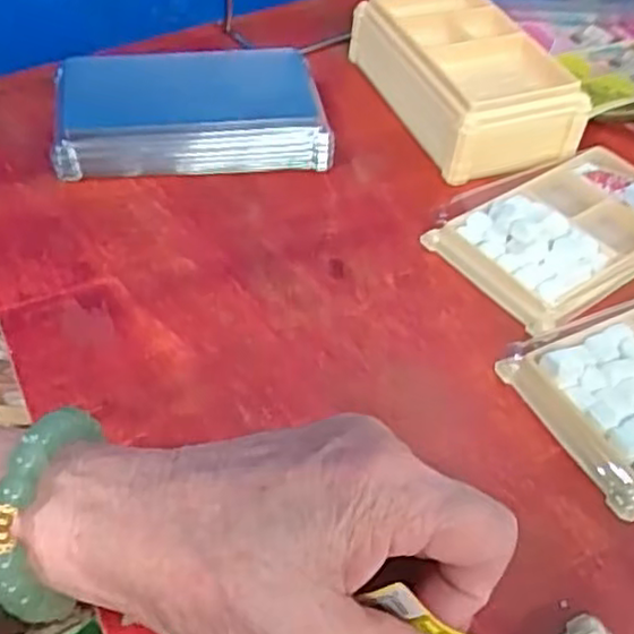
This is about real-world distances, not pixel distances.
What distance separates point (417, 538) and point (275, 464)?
0.139 ft

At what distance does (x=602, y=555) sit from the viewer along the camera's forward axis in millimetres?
275

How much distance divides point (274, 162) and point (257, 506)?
24.8 centimetres

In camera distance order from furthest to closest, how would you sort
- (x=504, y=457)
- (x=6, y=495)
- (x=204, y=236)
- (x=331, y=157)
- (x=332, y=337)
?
(x=331, y=157)
(x=204, y=236)
(x=332, y=337)
(x=504, y=457)
(x=6, y=495)

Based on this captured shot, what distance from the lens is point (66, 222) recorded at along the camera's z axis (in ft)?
1.220

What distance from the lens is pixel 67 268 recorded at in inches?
13.75

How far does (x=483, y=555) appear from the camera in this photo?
0.211 metres

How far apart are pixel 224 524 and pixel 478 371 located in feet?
0.545

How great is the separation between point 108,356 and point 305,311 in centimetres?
8.6

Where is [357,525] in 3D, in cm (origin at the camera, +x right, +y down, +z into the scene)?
(1.0, 5.3, 19.9)

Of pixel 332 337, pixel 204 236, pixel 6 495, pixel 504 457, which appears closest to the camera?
pixel 6 495

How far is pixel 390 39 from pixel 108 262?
0.746 feet

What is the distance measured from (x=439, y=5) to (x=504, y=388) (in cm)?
27.8

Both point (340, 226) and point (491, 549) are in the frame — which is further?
point (340, 226)

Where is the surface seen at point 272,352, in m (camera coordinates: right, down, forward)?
(-0.019, 0.015, 0.329)

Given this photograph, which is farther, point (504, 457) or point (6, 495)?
point (504, 457)

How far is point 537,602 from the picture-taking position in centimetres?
26.5

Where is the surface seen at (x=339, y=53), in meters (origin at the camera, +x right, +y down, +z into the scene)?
(0.015, -0.175, 0.515)

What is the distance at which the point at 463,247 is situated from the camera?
1.224 ft

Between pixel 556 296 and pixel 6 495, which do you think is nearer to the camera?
pixel 6 495

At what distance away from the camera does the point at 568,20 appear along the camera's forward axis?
0.565 metres

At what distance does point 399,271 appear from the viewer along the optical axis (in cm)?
37.0

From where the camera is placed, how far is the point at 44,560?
201 millimetres
